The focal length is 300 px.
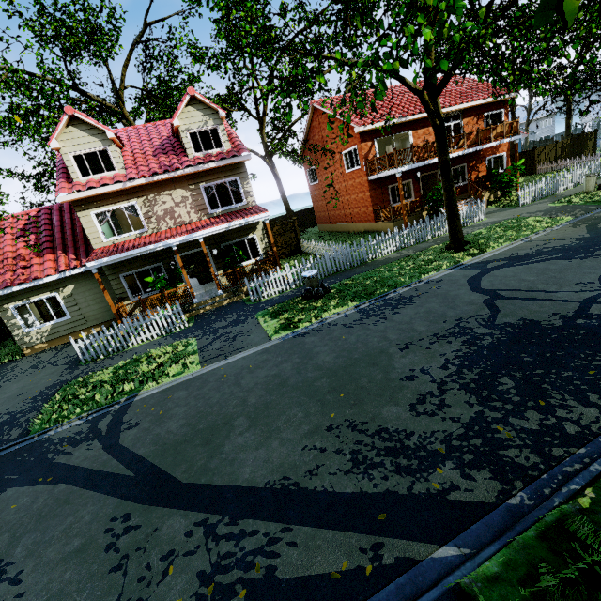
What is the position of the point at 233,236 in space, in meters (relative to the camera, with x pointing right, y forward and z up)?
(-3.56, 15.93, 3.41)

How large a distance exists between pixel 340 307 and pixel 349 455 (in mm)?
6095

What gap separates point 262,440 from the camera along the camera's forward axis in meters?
5.51

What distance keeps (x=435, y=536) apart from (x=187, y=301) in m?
13.0

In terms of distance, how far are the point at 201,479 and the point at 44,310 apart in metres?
17.0

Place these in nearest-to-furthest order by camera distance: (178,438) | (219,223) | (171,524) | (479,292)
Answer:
(171,524)
(178,438)
(479,292)
(219,223)

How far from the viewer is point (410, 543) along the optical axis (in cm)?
343

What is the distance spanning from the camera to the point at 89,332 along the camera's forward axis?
15414 mm

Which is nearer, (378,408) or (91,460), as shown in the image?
(378,408)

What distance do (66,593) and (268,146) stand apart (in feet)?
95.3

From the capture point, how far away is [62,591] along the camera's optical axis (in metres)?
3.92

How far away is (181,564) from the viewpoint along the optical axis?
3.84m

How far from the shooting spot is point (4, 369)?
13352 mm

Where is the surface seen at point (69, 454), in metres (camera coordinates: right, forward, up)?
(-5.11, 6.66, -3.40)

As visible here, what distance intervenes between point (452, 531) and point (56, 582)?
518 cm

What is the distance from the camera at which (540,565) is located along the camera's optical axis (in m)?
2.96

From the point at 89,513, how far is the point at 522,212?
20.8 m

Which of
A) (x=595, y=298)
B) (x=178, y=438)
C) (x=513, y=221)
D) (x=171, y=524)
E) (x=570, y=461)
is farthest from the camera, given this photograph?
(x=513, y=221)

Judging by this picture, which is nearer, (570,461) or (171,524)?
(570,461)

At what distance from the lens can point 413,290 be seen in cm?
1036

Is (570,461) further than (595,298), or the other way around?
(595,298)

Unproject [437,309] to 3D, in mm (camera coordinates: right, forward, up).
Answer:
(3897, 8570, -254)

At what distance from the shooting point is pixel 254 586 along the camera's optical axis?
11.2ft
